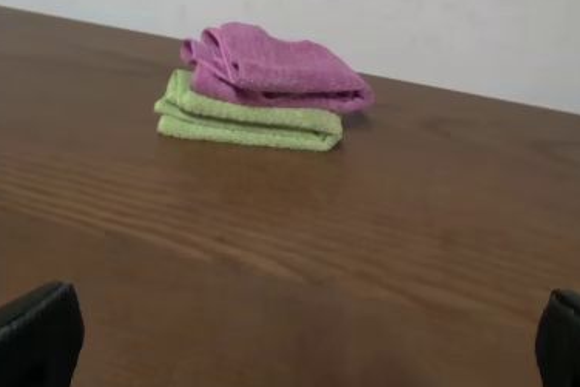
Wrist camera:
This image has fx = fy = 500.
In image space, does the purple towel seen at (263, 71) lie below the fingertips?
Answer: no
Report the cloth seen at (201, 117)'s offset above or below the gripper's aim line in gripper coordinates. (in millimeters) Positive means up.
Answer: -106
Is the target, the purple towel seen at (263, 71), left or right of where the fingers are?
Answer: left
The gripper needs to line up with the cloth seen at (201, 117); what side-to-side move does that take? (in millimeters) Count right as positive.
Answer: -92
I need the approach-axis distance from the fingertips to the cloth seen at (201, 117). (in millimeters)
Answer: 327
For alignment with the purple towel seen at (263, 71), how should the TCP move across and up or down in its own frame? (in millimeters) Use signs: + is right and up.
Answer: -37, -65
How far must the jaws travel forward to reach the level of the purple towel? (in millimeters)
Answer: 331
